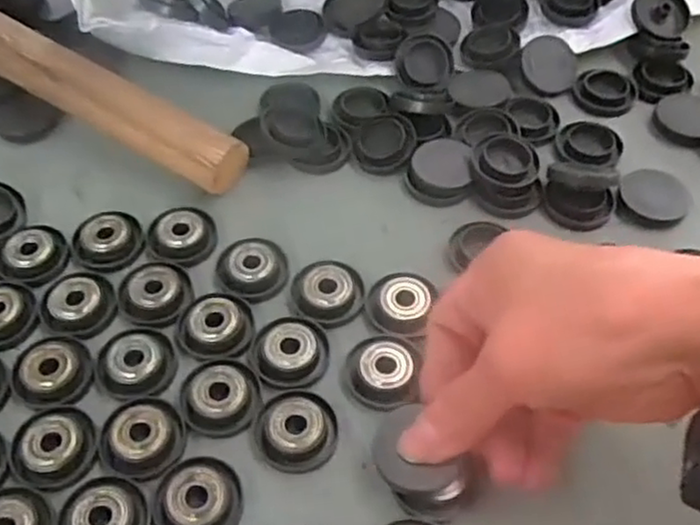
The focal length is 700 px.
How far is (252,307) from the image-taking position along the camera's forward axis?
0.306 meters

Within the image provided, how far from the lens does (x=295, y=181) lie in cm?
35.8

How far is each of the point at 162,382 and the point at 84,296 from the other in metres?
0.057

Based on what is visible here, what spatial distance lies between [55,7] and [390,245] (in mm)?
257

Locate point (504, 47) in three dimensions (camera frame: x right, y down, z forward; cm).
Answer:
(8.6, -12.0, 40.1)

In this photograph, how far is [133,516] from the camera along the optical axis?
249 millimetres

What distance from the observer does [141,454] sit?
26.2 cm

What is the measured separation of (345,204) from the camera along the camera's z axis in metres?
0.350

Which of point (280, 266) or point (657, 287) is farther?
point (280, 266)

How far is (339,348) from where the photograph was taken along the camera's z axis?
297mm

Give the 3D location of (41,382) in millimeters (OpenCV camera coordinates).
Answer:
(-126, 49, 280)

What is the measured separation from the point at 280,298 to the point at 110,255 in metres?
0.083

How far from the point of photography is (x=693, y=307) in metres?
0.198

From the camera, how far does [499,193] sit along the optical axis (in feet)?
1.124

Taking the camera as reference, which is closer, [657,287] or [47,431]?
[657,287]

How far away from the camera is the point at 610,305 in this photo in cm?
20.2

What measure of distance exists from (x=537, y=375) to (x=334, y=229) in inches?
5.81

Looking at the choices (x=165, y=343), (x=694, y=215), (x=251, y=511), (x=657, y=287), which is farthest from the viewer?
(x=694, y=215)

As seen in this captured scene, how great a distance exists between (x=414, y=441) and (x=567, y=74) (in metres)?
0.242

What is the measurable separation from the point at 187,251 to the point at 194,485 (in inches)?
4.59

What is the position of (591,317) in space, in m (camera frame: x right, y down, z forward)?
(0.070, 0.016, 0.205)

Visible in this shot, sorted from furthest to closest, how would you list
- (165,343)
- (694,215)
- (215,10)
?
(215,10) > (694,215) > (165,343)

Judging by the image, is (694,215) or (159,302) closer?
(159,302)
